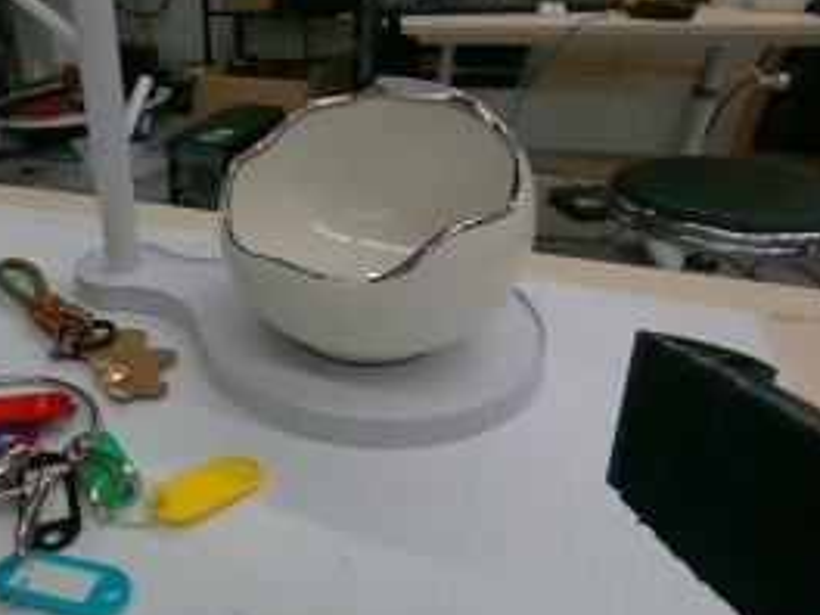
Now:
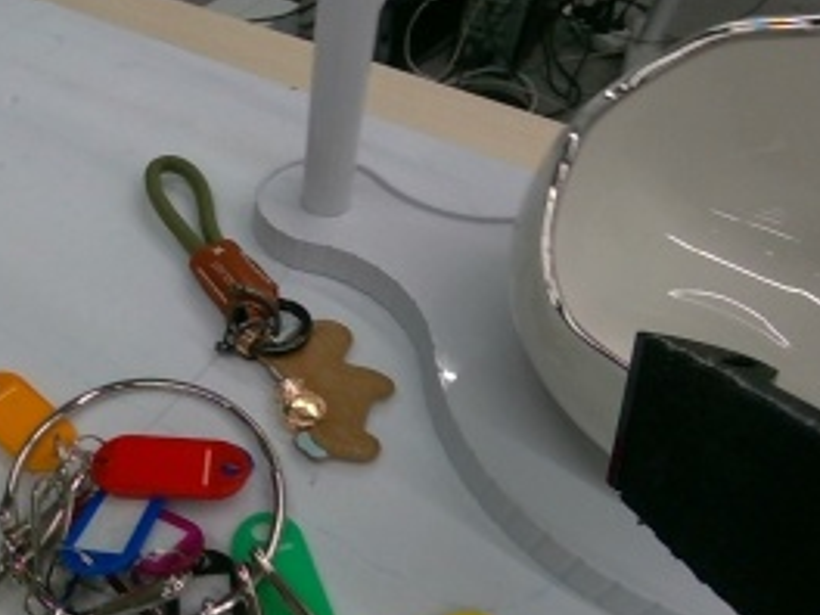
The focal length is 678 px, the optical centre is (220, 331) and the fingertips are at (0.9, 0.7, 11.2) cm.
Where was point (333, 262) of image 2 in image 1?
[132, 298]
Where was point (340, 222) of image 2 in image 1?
[135, 275]
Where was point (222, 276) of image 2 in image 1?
[50, 311]
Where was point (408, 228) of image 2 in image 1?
[181, 271]
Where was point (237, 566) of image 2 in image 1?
[67, 454]
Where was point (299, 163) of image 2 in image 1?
[103, 249]
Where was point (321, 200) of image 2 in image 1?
[119, 261]
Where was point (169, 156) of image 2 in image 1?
[10, 258]
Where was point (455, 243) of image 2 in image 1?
[213, 275]
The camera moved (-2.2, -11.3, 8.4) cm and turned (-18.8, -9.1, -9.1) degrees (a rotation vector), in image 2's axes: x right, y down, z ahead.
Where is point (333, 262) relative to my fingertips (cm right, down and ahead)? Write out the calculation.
In image 1: (132, 298)
Lens distortion: small
Without the rotation = (132, 298) rotated by (18.8, 9.1, 9.1) degrees = (264, 58)
Shift in y = 58 - 262 = -204 px
Pixels from centre = 58 - 331 = -273 px
Depth = (focal length * move down - pixels from centre * move ahead) / shift = (678 * (-11.3) - (-273) * 8.4) / (-204) = (-7661.4 - (-2293.2)) / (-204) = -5368.2 / (-204) = 26.3 cm
Right of the camera = (x - centre x) * depth / focal length = (333 - 220) * 26.3 / 678 = 4.4 cm
Down from the camera = (y - centre y) * depth / focal length = (262 - 331) * 26.3 / 678 = -2.7 cm
From the fingertips = (right, down, depth) - fingertips = (4.4, -2.7, 26.3) - (0.9, 0.7, 11.2) = (3.5, -3.4, 15.1) cm
Between the fingers? no
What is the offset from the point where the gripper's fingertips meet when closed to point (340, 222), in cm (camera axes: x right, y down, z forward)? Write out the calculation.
In image 1: (135, 275)
Lens distortion: small
Without the rotation = (135, 275) rotated by (18.8, 9.1, 9.1) degrees = (271, 32)
Shift in y = 32 - 222 = -190 px
Pixels from centre = 32 - 331 = -299 px
Depth = (focal length * move down - pixels from centre * move ahead) / shift = (678 * (-11.3) - (-299) * 8.4) / (-190) = (-7661.4 - (-2511.6)) / (-190) = -5149.8 / (-190) = 27.1 cm
Right of the camera = (x - centre x) * depth / focal length = (340 - 220) * 27.1 / 678 = 4.8 cm
Down from the camera = (y - centre y) * depth / focal length = (222 - 331) * 27.1 / 678 = -4.4 cm
From the fingertips = (right, down, depth) - fingertips = (4.8, -4.4, 27.1) - (0.9, 0.7, 11.2) = (3.9, -5.1, 15.9) cm
Between the fingers? no
